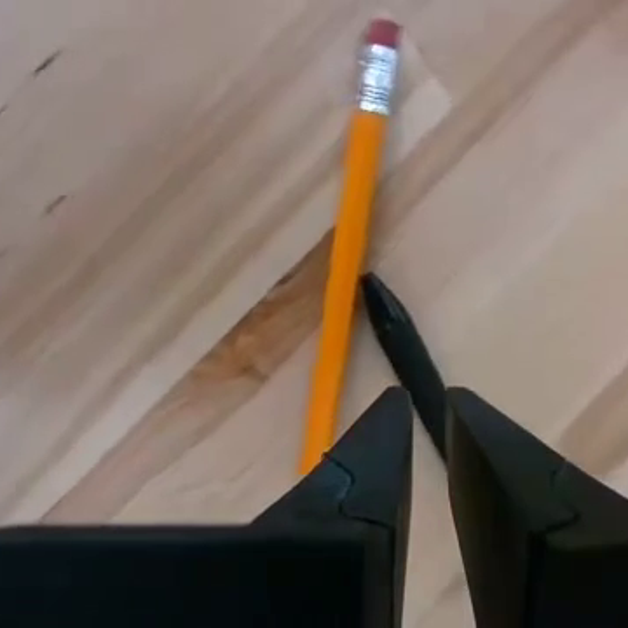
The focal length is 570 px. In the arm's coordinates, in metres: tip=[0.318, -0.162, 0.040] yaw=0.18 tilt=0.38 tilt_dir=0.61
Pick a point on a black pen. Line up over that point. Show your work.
Black pen: at (391, 323)
Where the gripper would land: (368, 365)
Gap right in the image ~ 0.004 m
Gap up in the image ~ 0.012 m
Image right, in the arm's axes = (cos(yaw), sin(yaw)) = (cos(0.18), sin(0.18)) = (0.984, 0.179)
Image up, in the arm's axes = (-sin(yaw), cos(yaw)) = (-0.179, 0.984)
Move = gap right * image right + gap up * image up = 0.004 * (0.984, 0.179) + 0.012 * (-0.179, 0.984) = (0.002, 0.013) m
Goal = tip + move = (0.318, -0.162) + (0.002, 0.013) = (0.320, -0.149) m
Length of the move = sqrt(0.002**2 + 0.013**2) = 0.013 m
Lined up to begin with (within 0.02 m)? 0.013 < 0.02, so yes
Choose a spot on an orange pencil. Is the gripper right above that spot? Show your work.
Orange pencil: at (381, 44)
Where the gripper would land: (368, 365)
Gap right in the image ~ 0.002 m
Gap up in the image ~ 0.077 m
Image right, in the arm's axes = (cos(yaw), sin(yaw)) = (cos(0.18), sin(0.18)) = (0.984, 0.179)
Image up, in the arm's axes = (-sin(yaw), cos(yaw)) = (-0.179, 0.984)
Move = gap right * image right + gap up * image up = 0.002 * (0.984, 0.179) + 0.077 * (-0.179, 0.984) = (-0.012, 0.076) m
Goal = tip + move = (0.318, -0.162) + (-0.012, 0.076) = (0.306, -0.086) m
Length of the move = sqrt((-0.012)**2 + 0.076**2) = 0.077 m
Lined up (within 0.02 m)? 0.077 >= 0.02, so no
